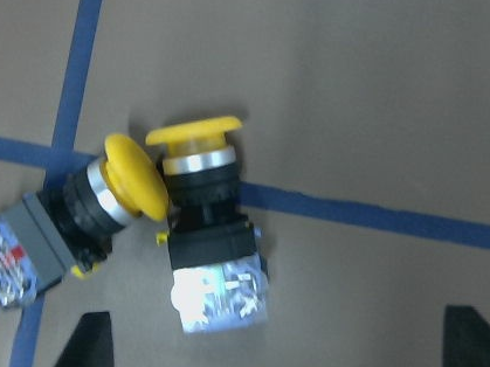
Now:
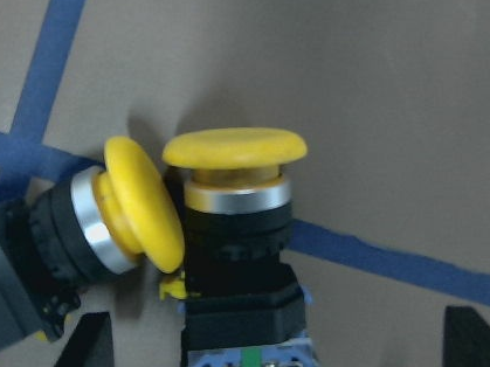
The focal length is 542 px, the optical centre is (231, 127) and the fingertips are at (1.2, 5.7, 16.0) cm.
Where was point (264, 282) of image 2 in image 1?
[221, 219]
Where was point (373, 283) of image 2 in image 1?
[317, 225]
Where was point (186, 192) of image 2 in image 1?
[163, 163]
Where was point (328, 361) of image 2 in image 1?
[286, 284]
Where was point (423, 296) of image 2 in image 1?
[357, 232]
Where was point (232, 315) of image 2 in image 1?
[200, 242]
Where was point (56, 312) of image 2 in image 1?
[87, 259]
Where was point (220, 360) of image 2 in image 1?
[197, 276]
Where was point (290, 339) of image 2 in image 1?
[243, 257]
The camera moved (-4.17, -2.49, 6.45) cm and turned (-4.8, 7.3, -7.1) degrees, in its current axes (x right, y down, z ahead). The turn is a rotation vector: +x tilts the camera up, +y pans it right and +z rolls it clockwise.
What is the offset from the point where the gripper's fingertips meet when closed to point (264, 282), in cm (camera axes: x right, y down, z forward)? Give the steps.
In image 1: (221, 219)
Lens distortion: small
Without the rotation = (221, 219) rotated by (4.8, -7.3, 7.1) degrees = (143, 167)
Disparity in x = 143 - 264 = -121 px
Pixels from centre = 143 - 231 = -88 px
Depth = (focal length · move right - pixels from centre · move ahead) / disparity = (542 · (-4.17) - (-88) · 6.45) / (-121) = (-2260.14 - (-567.6)) / (-121) = -1692.54 / (-121) = 14.0 cm
Right of the camera = (x - centre x) · depth / focal length = (264 - 231) · 14.0 / 542 = 0.9 cm
Down from the camera = (y - centre y) · depth / focal length = (282 - 127) · 14.0 / 542 = 4.0 cm
From the fingertips = (right, down, depth) - fingertips = (0.9, 4.0, 14.0) - (1.2, 5.7, 16.0) = (-0.3, -1.7, -2.0) cm
Between the fingers? no
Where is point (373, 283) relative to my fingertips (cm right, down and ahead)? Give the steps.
In image 1: (317, 225)
Lens distortion: small
Without the rotation = (317, 225) rotated by (4.8, -7.3, 7.1) degrees = (237, 183)
Disparity in x = 237 - 373 = -136 px
Pixels from centre = 237 - 231 = 6 px
Depth = (focal length · move right - pixels from centre · move ahead) / disparity = (542 · (-4.17) - 6 · 6.45) / (-136) = (-2260.14 - 38.7) / (-136) = -2298.84 / (-136) = 16.9 cm
Right of the camera = (x - centre x) · depth / focal length = (373 - 231) · 16.9 / 542 = 4.4 cm
Down from the camera = (y - centre y) · depth / focal length = (283 - 127) · 16.9 / 542 = 4.9 cm
From the fingertips = (right, down, depth) - fingertips = (4.4, 4.9, 16.9) - (1.2, 5.7, 16.0) = (3.2, -0.8, 0.9) cm
Between the fingers? maybe
